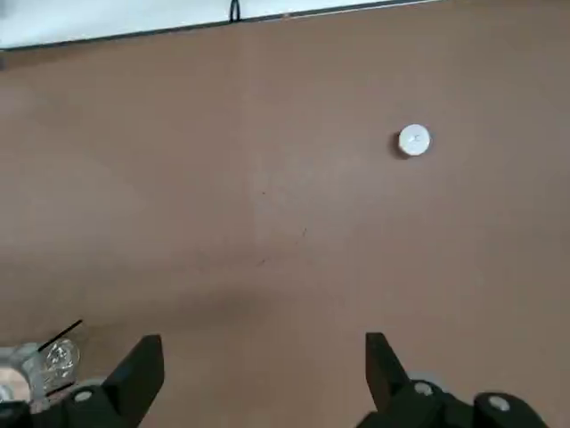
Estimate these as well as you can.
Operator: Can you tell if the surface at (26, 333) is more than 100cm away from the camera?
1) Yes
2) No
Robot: 2
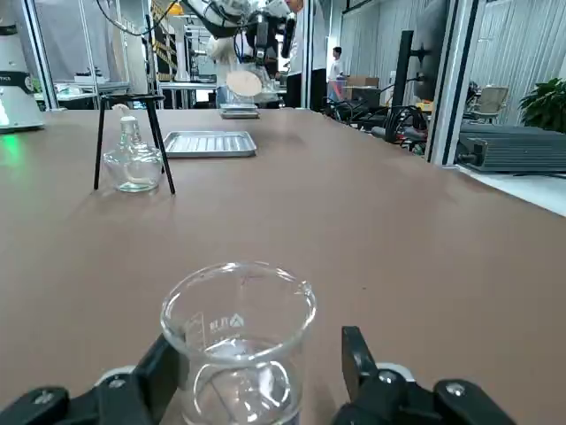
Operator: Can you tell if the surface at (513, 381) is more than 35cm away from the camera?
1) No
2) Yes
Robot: 1
